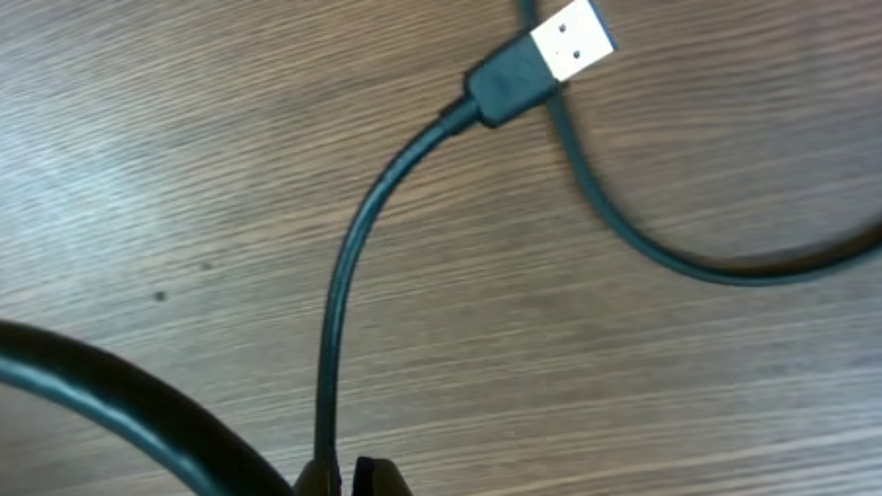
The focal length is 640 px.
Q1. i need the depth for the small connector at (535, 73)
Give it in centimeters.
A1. I'd say 12.0 centimeters.

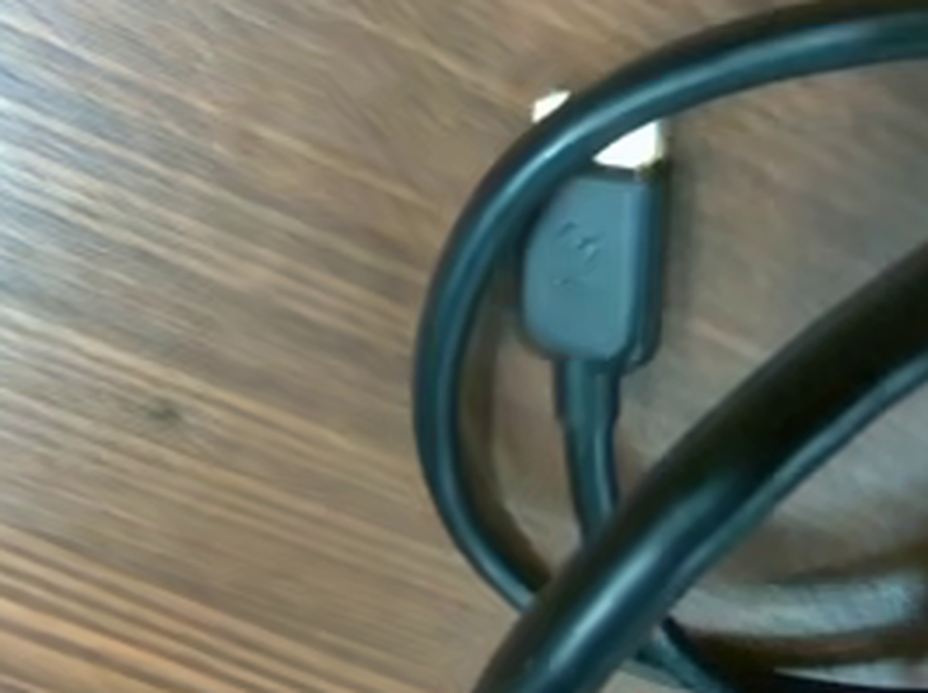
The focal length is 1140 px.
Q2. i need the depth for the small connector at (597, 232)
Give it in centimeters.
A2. I'd say 11.5 centimeters.

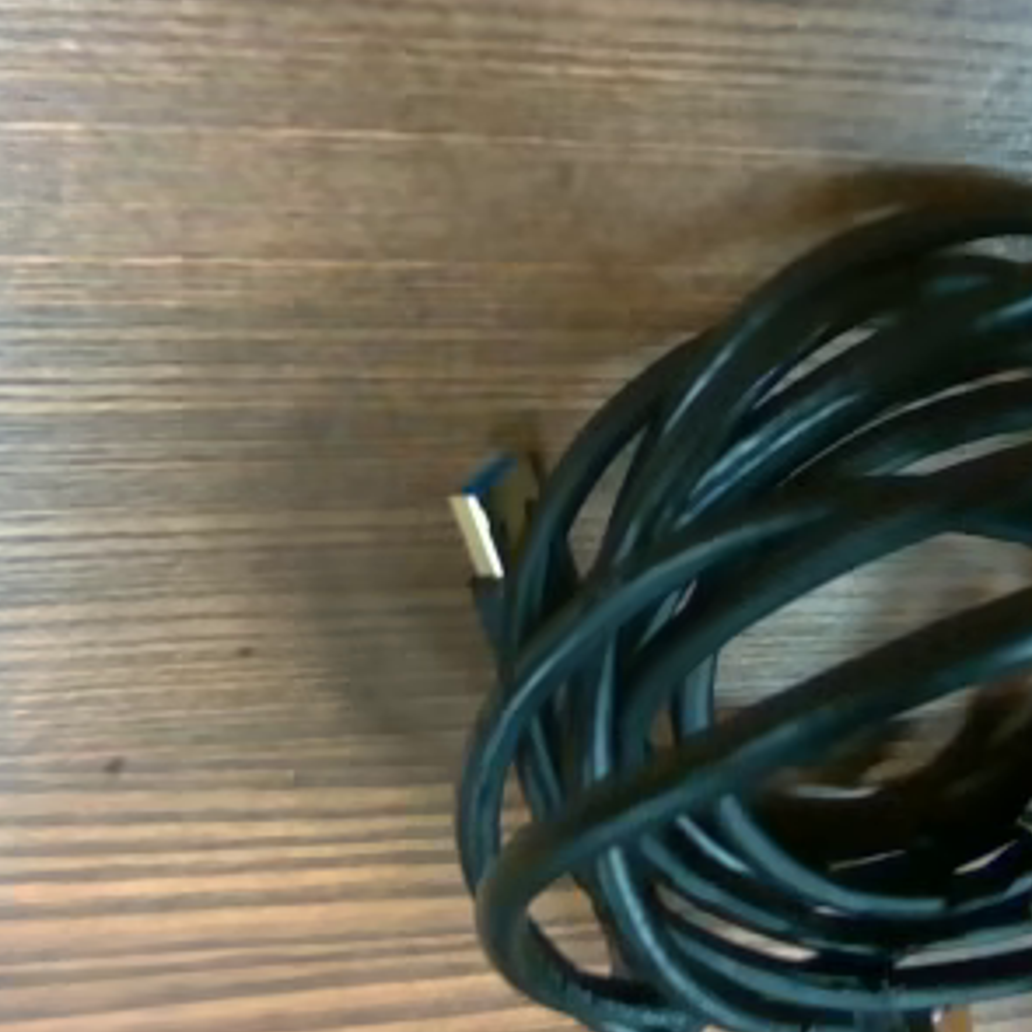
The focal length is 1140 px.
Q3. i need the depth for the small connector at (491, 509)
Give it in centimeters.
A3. I'd say 15.0 centimeters.

